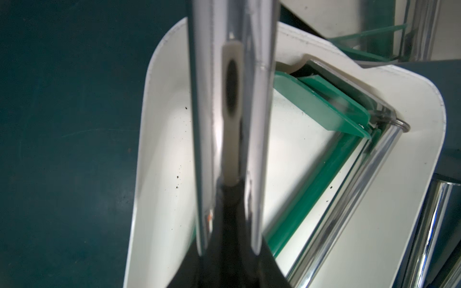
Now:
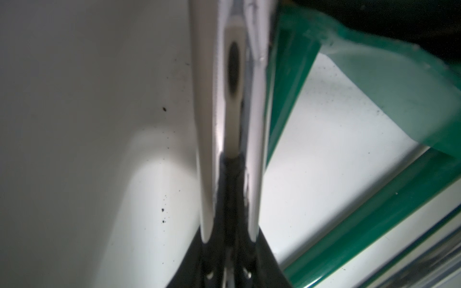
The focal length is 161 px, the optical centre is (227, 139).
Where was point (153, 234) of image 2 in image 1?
[169, 198]
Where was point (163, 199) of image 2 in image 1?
[179, 168]
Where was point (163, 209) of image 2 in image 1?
[177, 177]
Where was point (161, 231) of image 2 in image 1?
[174, 196]
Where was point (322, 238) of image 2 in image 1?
[288, 205]
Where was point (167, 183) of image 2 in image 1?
[182, 156]
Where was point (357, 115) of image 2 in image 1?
[291, 114]
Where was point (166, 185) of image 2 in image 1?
[182, 157]
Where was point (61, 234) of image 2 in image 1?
[105, 196]
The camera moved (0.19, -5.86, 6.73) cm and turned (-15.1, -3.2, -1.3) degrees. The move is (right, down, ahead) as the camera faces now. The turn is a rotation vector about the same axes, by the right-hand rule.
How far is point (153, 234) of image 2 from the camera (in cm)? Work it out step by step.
Same point in image 1: (169, 198)
Lens distortion: small, but non-square pixels can throw off triangulation
Estimated depth ≈ 12.6 cm
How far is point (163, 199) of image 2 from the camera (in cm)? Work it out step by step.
Same point in image 1: (179, 168)
Lens distortion: small
With the camera's turn undone = (179, 168) rotated by (15.1, 3.2, 1.3) degrees = (189, 124)
Disparity in y = 124 - 199 = -75 px
Pixels from centre = 124 - 139 = -15 px
Depth = (focal length * move down - pixels from centre * move ahead) / disparity = (161 * (-5.86) - (-15) * 6.73) / (-75) = (-943.46 - (-100.95)) / (-75) = -842.51 / (-75) = 11.2 cm
